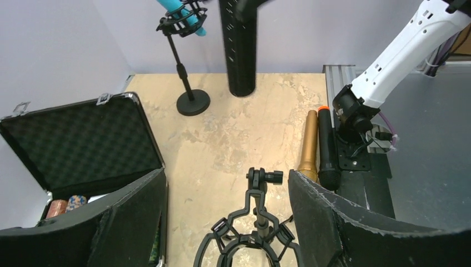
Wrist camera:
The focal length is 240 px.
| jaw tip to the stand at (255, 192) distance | 0.09 m |
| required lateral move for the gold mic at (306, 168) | Right |
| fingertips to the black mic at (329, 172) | 0.43 m |
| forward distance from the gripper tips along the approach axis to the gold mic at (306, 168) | 0.22 m |
